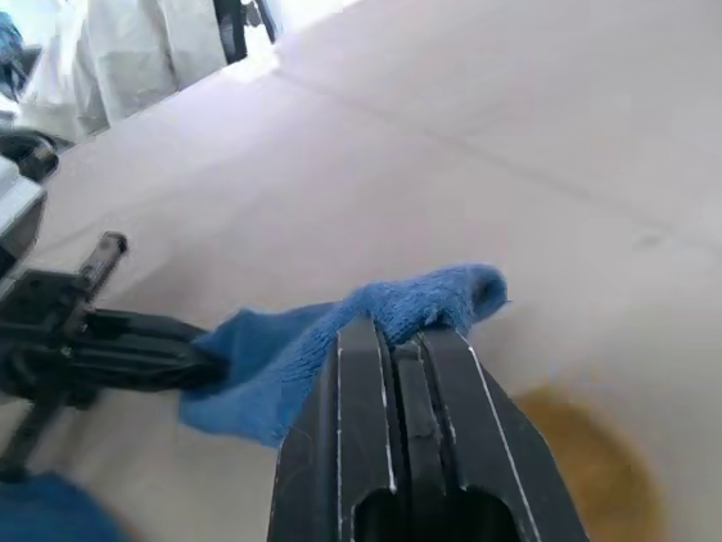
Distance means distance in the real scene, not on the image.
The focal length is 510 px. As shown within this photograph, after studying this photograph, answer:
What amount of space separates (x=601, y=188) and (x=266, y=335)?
0.177m

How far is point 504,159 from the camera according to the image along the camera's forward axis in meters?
0.290

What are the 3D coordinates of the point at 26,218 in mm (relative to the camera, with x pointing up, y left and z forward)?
(21, 133, 194)

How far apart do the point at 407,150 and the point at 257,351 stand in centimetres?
17.3

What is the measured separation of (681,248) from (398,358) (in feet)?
0.619

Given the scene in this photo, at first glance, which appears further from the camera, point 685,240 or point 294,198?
point 294,198

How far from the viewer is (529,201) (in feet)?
0.853

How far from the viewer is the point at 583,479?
6.21 inches

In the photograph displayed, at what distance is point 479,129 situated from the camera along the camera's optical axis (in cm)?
32.1

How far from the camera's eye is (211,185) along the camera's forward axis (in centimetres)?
36.0

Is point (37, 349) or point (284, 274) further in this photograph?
point (284, 274)

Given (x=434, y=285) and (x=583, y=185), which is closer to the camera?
(x=434, y=285)

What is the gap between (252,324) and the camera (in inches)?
8.55

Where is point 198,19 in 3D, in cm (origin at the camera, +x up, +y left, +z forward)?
(44.9, 29.0, 89.4)

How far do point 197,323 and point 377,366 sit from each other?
0.663 ft

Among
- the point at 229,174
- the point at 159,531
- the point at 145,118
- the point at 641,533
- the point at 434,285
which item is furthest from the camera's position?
the point at 145,118

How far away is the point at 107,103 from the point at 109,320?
34.01 inches

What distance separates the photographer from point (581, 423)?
171 millimetres

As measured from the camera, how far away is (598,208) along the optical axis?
0.801 feet

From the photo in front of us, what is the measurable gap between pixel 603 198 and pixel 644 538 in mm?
157

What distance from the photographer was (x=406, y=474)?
0.061 metres

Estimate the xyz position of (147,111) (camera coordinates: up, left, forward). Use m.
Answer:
(0.168, 0.224, 0.523)

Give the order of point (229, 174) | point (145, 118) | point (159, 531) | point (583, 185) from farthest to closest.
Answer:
point (145, 118) → point (229, 174) → point (583, 185) → point (159, 531)
